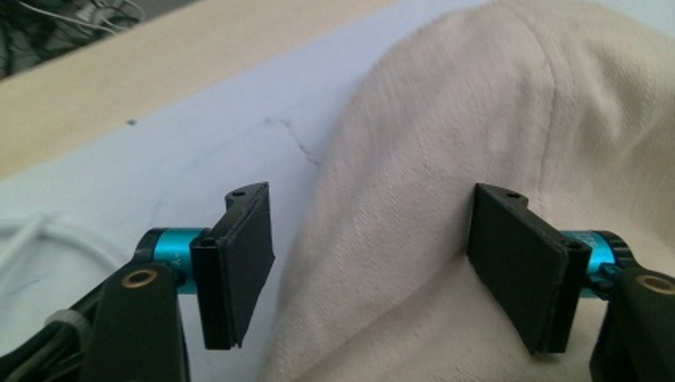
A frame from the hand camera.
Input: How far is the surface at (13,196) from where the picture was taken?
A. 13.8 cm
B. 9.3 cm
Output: A. 13.8 cm
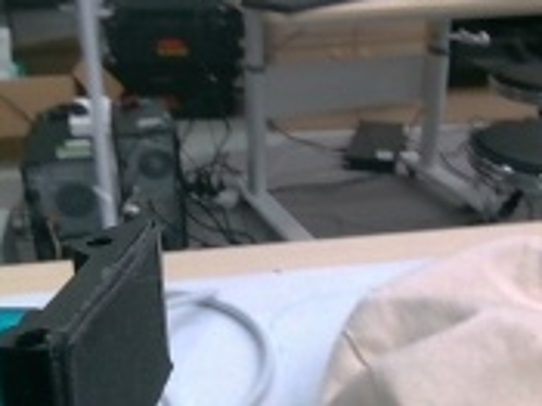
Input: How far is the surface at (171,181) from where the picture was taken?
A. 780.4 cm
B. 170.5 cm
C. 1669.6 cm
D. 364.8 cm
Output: B. 170.5 cm
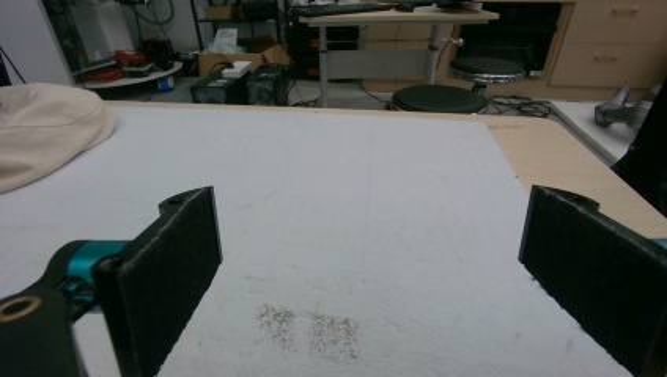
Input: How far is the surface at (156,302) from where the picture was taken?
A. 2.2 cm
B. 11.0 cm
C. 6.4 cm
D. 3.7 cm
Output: C. 6.4 cm
